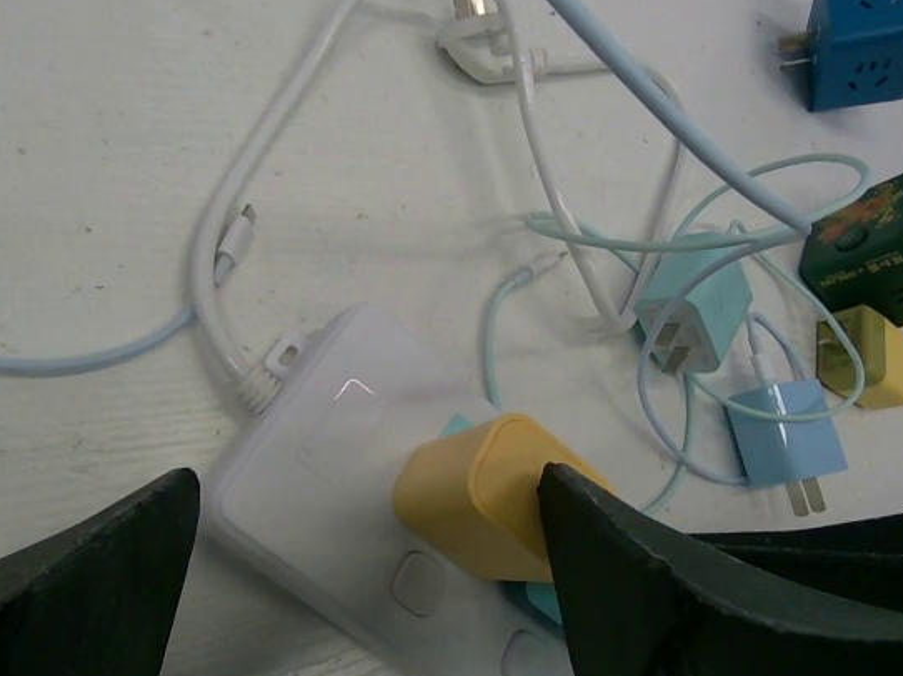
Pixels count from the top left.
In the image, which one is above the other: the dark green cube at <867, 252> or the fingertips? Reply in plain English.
In the image, the dark green cube at <867, 252> is above the fingertips.
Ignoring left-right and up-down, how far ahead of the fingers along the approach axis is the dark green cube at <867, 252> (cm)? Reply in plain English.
The dark green cube at <867, 252> lies ahead of the gripper tips, along the gripper axis, by 17.6 cm.
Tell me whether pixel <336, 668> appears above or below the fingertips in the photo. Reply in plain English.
In the photo, pixel <336, 668> is below the fingertips.
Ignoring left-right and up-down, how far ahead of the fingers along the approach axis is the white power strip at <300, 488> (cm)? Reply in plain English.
The white power strip at <300, 488> lies ahead of the gripper tips, along the gripper axis, by 0.9 cm.
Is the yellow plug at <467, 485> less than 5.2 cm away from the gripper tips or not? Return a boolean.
true
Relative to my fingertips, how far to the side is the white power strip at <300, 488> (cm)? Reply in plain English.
Relative to the jaws, the side-to-side position of the white power strip at <300, 488> is 1.9 cm to the left.
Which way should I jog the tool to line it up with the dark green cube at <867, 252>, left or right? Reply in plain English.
From the hand's current position, the dark green cube at <867, 252> is to the right.
